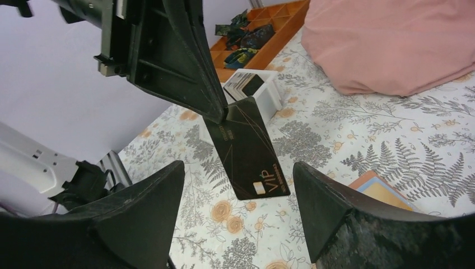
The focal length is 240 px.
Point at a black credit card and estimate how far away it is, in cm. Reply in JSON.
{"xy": [247, 148], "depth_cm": 19.7}
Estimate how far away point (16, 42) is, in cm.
56.2
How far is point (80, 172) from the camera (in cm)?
44.9
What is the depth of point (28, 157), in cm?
38.3
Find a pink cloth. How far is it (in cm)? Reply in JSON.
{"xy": [392, 45], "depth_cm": 41.1}
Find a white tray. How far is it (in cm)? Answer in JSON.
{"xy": [274, 98], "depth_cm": 49.6}
